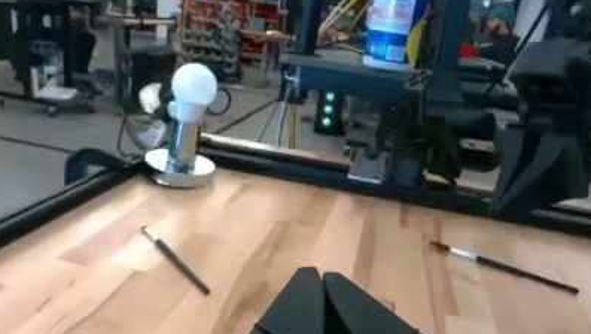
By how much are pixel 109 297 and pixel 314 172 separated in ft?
1.315

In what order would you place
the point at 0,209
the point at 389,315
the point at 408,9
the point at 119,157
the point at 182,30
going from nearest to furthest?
the point at 389,315 → the point at 119,157 → the point at 408,9 → the point at 0,209 → the point at 182,30

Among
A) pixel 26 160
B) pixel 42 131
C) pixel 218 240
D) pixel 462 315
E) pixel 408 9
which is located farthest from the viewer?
pixel 42 131

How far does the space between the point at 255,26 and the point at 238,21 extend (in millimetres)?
163

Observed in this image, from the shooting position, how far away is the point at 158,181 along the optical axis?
0.631m

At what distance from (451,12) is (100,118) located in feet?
12.875

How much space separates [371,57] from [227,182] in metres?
0.472

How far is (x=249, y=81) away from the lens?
490.2 centimetres

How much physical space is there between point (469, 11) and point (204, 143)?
433mm

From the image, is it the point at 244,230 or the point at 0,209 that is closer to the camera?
the point at 244,230

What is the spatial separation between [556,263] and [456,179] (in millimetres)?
216

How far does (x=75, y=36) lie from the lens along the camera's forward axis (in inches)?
164.83

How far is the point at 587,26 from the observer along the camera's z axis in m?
0.424

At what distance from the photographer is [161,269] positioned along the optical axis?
17.12 inches

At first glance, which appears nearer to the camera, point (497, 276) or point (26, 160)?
point (497, 276)

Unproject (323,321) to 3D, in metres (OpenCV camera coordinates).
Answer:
(0.005, 0.026, 0.078)

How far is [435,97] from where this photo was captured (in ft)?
2.096

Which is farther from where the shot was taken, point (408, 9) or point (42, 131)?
point (42, 131)

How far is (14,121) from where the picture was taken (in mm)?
3645

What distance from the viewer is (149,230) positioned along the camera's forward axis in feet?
1.656

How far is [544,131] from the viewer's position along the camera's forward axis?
1.270ft

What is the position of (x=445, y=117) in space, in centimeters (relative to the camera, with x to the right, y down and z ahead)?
(19.2, -6.3, 63.1)

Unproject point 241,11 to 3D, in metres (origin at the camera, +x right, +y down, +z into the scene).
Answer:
(-0.520, -1.483, 4.745)
